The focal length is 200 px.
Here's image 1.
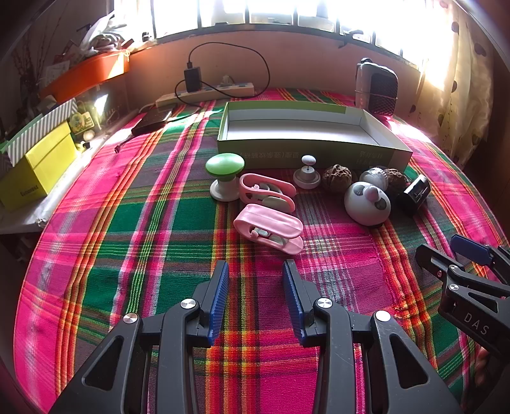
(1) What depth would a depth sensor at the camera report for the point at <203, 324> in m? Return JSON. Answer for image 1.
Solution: {"value_m": 0.070}
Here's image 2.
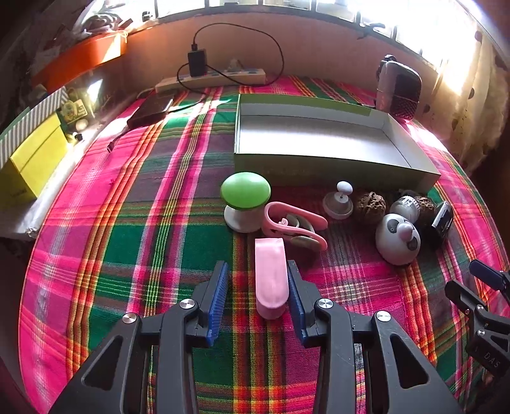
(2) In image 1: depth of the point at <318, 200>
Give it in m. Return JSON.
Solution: {"value_m": 0.171}
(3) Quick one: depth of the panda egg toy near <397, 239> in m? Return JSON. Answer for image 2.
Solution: {"value_m": 0.123}
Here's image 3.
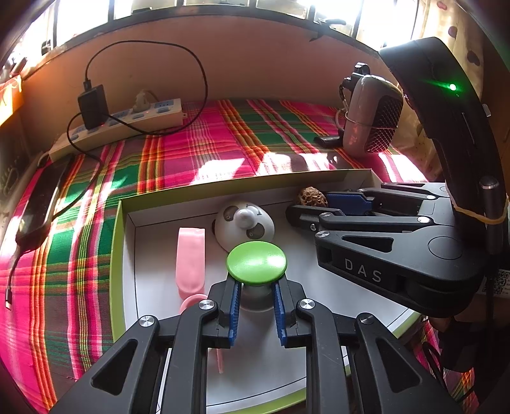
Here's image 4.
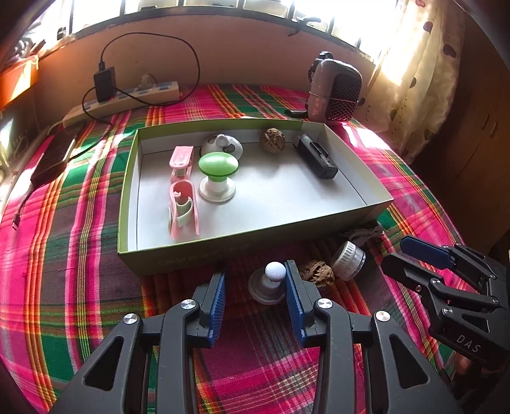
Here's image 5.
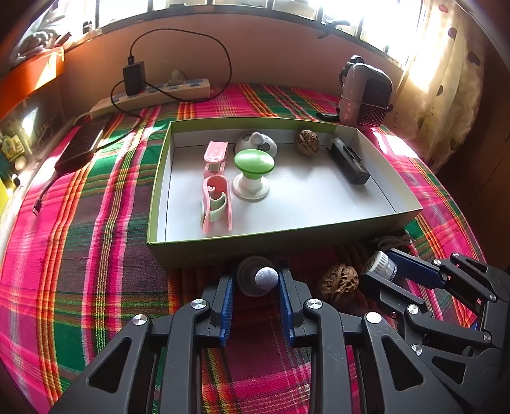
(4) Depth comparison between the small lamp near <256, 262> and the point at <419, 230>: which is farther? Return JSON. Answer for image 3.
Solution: {"value": "small lamp near <256, 262>"}
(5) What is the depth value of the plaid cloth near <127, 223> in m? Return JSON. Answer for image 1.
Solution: {"value_m": 0.158}
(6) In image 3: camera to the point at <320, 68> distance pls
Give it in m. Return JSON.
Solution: {"value_m": 0.352}
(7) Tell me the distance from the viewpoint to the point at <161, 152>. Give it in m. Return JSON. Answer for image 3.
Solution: {"value_m": 0.215}
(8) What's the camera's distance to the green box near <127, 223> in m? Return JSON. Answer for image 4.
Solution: {"value_m": 0.115}
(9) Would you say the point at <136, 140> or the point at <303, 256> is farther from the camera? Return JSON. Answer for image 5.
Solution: {"value": "point at <136, 140>"}
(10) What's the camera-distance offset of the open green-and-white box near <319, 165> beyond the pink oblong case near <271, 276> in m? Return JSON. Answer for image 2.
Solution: {"value_m": 0.050}
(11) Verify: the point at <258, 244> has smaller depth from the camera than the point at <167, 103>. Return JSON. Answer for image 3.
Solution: {"value": true}
